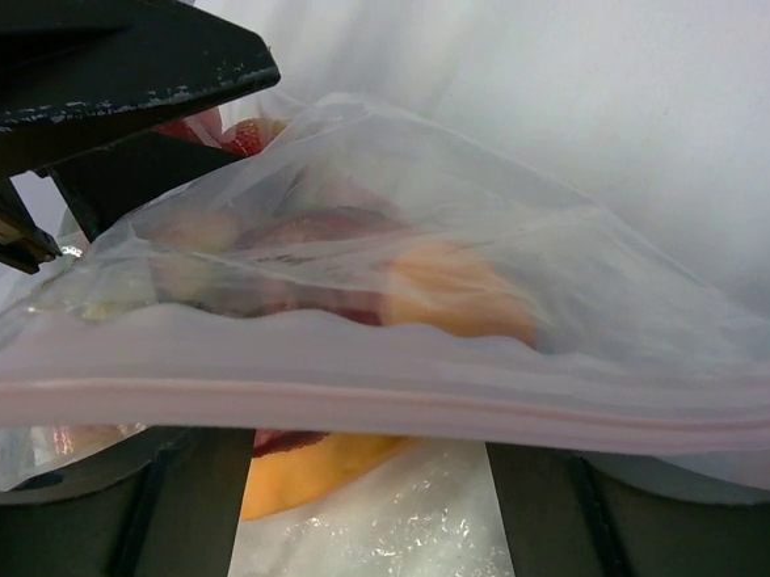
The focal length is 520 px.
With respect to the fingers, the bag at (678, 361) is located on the right.
